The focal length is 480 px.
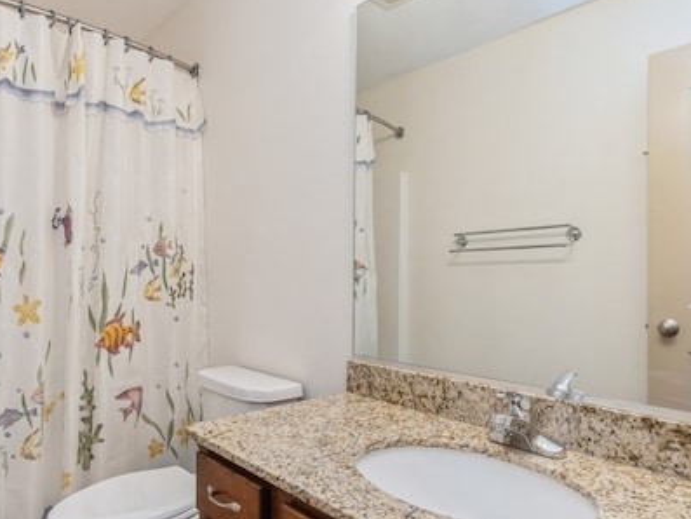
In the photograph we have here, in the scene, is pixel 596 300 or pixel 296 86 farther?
pixel 296 86

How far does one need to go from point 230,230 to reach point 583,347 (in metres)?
1.36

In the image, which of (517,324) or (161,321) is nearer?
(517,324)

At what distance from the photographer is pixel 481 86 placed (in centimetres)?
128

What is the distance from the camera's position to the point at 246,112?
1888 millimetres

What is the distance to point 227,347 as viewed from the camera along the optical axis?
199 centimetres

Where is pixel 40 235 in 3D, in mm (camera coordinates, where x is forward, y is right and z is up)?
(1597, -1088, 84)

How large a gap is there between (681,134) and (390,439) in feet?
2.68

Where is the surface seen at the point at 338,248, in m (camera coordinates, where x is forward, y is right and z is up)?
(1.53, -0.03, 0.03)

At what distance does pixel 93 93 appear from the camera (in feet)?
5.79

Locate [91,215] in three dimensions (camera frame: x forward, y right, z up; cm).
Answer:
(176, -99, 17)

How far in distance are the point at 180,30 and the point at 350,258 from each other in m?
1.59

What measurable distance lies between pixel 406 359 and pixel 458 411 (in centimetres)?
22

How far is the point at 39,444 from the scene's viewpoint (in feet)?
5.14

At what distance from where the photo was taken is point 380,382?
1.36 metres

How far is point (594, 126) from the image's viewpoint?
1.11 m

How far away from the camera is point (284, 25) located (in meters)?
1.73

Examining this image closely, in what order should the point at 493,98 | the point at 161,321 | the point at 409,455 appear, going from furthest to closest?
the point at 161,321 > the point at 493,98 > the point at 409,455

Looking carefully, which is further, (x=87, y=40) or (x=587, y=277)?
(x=87, y=40)

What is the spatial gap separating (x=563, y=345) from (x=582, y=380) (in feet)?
0.27

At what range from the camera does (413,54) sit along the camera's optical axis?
1421 mm

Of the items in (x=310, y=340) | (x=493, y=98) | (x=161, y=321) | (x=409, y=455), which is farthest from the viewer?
(x=161, y=321)

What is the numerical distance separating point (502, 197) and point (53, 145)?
1.53 m
